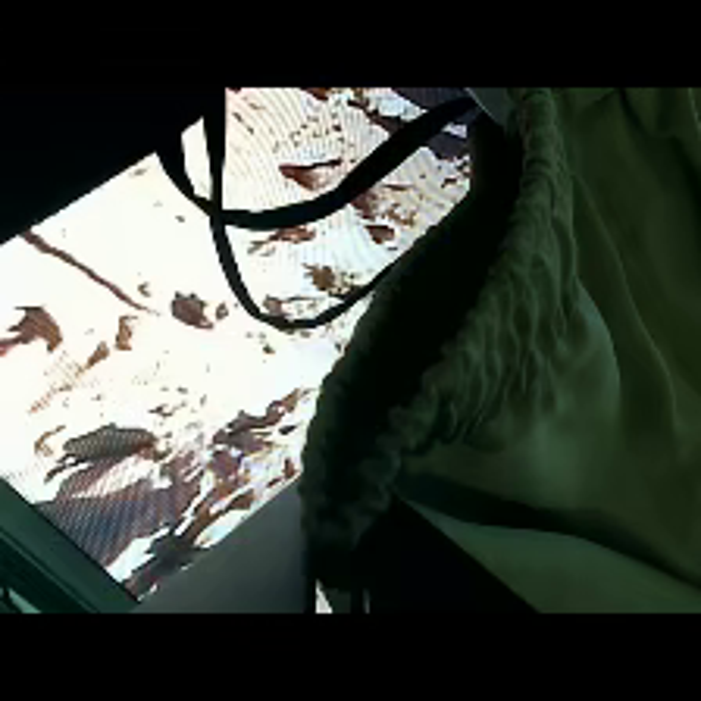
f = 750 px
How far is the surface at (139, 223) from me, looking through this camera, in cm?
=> The camera is 22.6 cm from the surface at (139, 223).
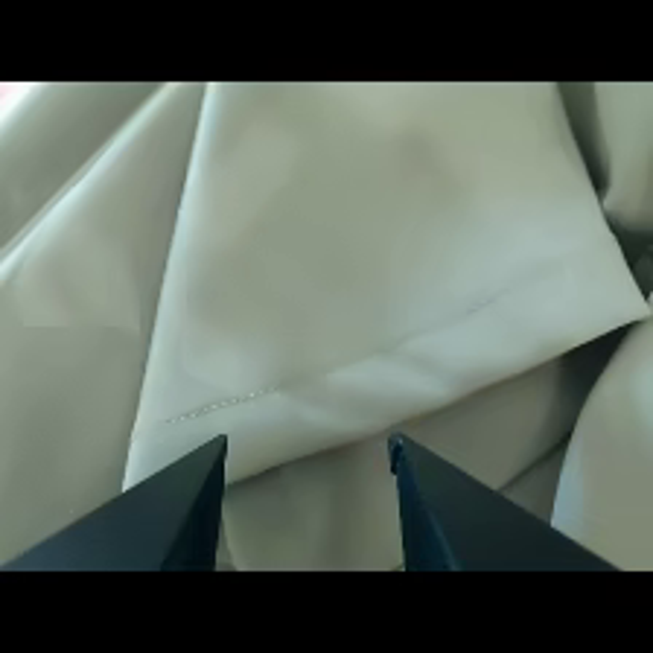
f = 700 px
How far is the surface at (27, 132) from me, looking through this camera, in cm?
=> The camera is 22.0 cm from the surface at (27, 132).
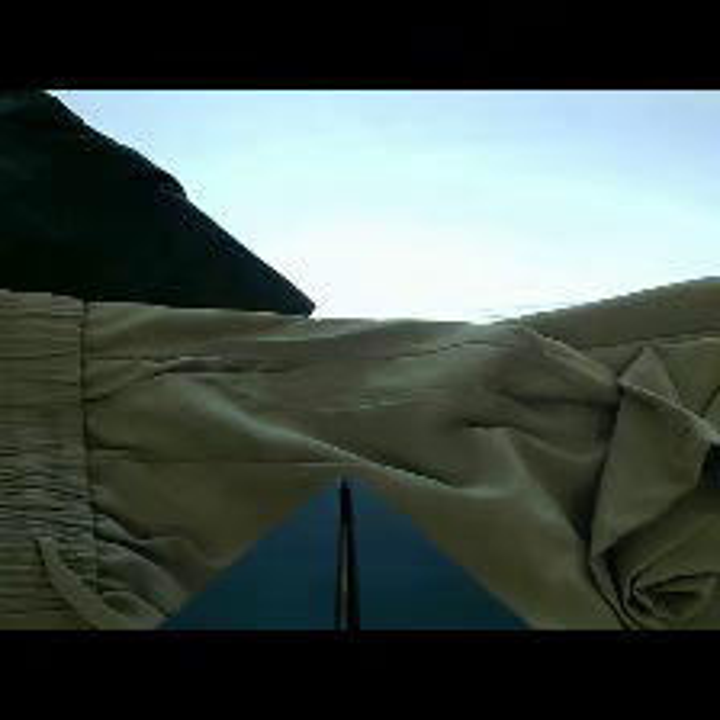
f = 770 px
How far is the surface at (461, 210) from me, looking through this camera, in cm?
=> The camera is 53.3 cm from the surface at (461, 210).
